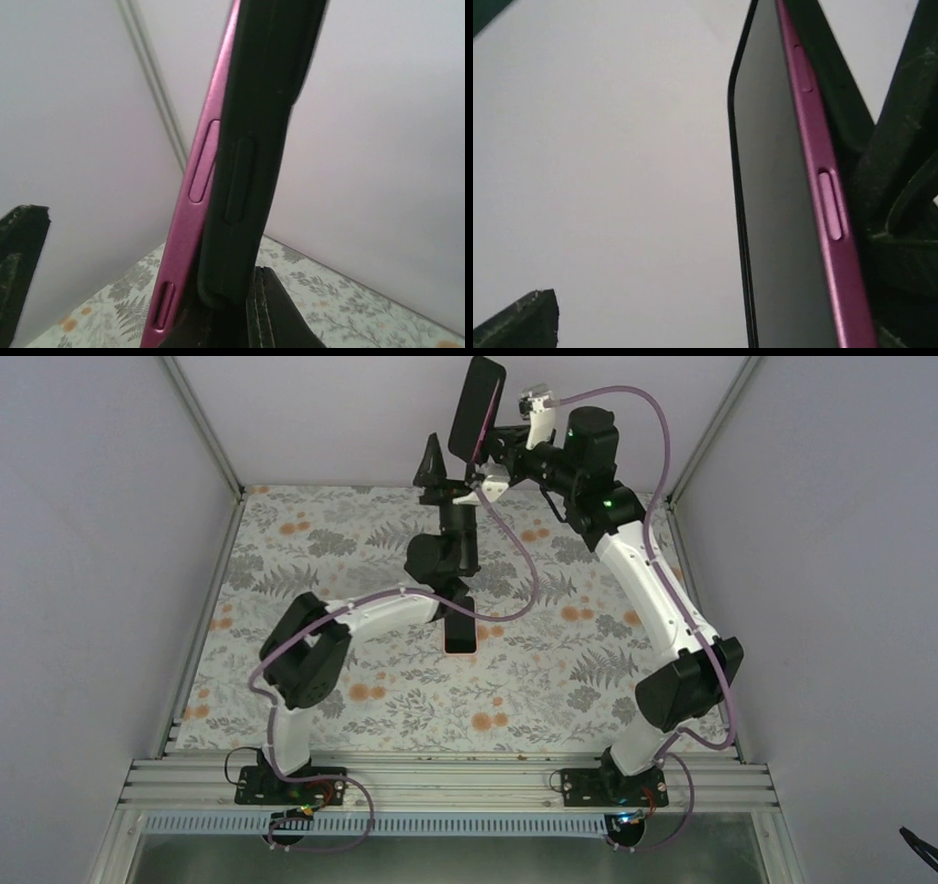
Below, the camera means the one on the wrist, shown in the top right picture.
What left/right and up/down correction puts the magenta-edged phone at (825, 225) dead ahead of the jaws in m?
right: 0.031, up: 0.026
